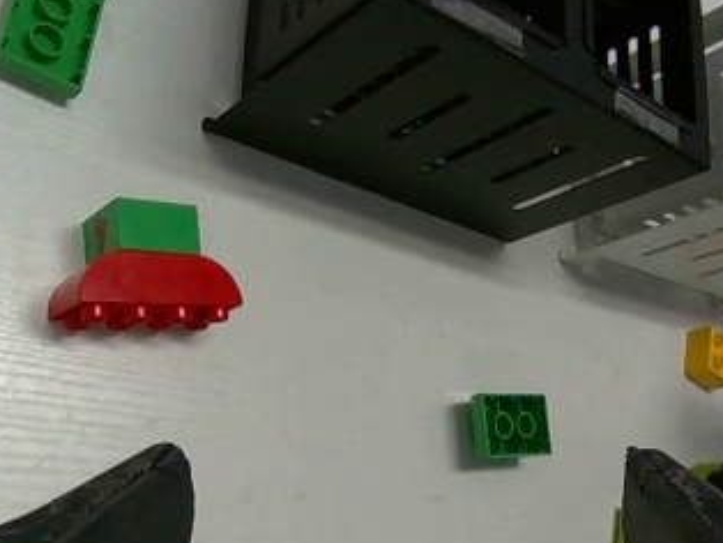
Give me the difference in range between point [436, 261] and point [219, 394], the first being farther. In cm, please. 9.7
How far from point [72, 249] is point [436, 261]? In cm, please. 18.8
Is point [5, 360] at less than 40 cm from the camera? Yes
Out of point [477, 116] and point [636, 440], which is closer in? point [477, 116]
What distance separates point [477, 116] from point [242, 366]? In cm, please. 14.2
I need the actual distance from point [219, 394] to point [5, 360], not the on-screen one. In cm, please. 8.4
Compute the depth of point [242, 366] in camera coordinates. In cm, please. 38.2
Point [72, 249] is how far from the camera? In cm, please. 35.1
